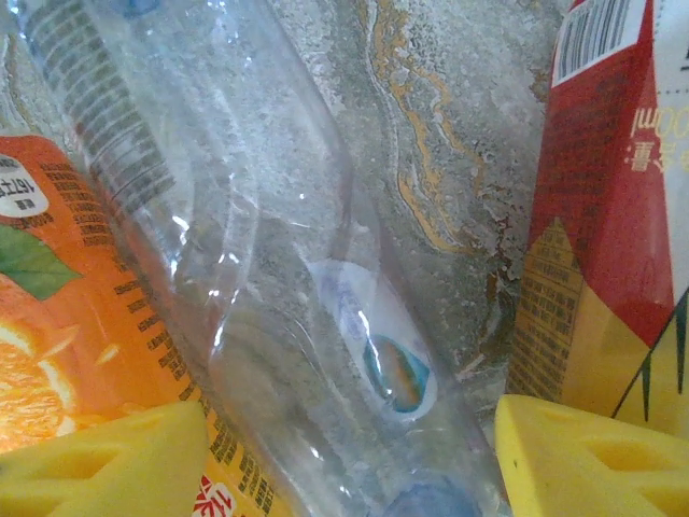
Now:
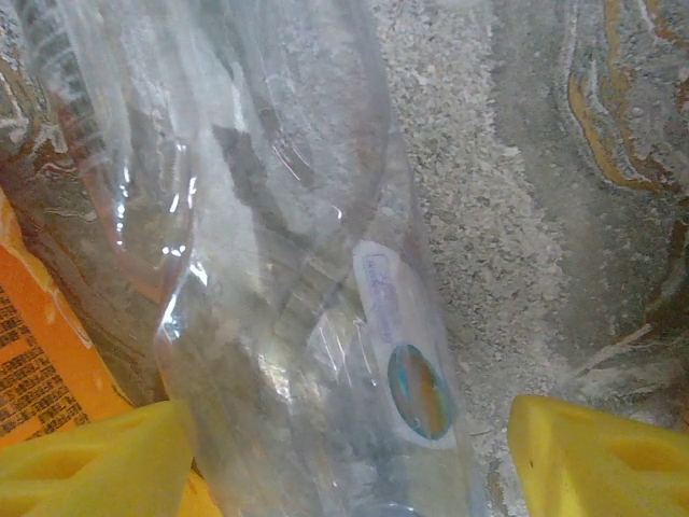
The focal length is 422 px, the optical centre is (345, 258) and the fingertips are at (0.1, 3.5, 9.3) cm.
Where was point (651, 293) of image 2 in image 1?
[480, 330]
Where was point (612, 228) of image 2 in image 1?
[444, 282]
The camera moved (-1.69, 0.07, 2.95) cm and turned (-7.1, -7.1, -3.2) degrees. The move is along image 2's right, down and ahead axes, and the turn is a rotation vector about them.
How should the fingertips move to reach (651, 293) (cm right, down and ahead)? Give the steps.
Match in image 1: (480, 330)
Lens distortion: small
With the camera's turn undone = (480, 330) rotated by (7.1, 7.1, 3.2) degrees = (535, 288)
Disparity in x = 535 - 651 = -116 px
Pixels from centre = 535 - 345 = 190 px
Depth = (focal length * move right - pixels from centre * move ahead) / disparity = (422 * (-1.69) - 190 * 2.95) / (-116) = (-713.18 - 560.5) / (-116) = -1273.68 / (-116) = 11.0 cm
Right of the camera = (x - centre x) * depth / focal length = (651 - 345) * 11.0 / 422 = 8.0 cm
Down from the camera = (y - centre y) * depth / focal length = (293 - 258) * 11.0 / 422 = 0.9 cm
Offset = (right, down, depth) - fingertips = (8.0, 0.9, 11.0) - (0.1, 3.5, 9.3) = (7.9, -2.6, 1.7) cm
Is that point where the fingertips would close? no
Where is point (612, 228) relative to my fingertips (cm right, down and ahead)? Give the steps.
Match in image 1: (444, 282)
Lens distortion: small
With the camera's turn undone = (444, 282) rotated by (7.1, 7.1, 3.2) degrees = (501, 237)
Disparity in x = 501 - 612 = -111 px
Pixels from centre = 501 - 345 = 156 px
Depth = (focal length * move right - pixels from centre * move ahead) / disparity = (422 * (-1.69) - 156 * 2.95) / (-111) = (-713.18 - 460.2) / (-111) = -1173.38 / (-111) = 10.6 cm
Right of the camera = (x - centre x) * depth / focal length = (612 - 345) * 10.6 / 422 = 6.7 cm
Down from the camera = (y - centre y) * depth / focal length = (228 - 258) * 10.6 / 422 = -0.8 cm
Offset = (right, down, depth) - fingertips = (6.7, -0.8, 10.6) - (0.1, 3.5, 9.3) = (6.6, -4.3, 1.3) cm
Is that point where the fingertips would close? no
